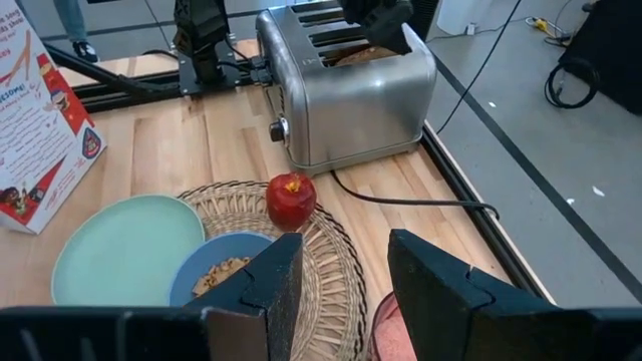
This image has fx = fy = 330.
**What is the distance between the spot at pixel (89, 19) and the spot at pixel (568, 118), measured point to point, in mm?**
It's about 3266 millimetres.

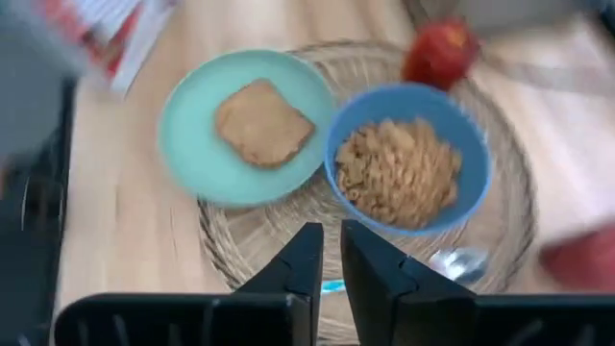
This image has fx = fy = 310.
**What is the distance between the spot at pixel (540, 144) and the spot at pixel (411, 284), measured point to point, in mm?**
It's about 405 millimetres.

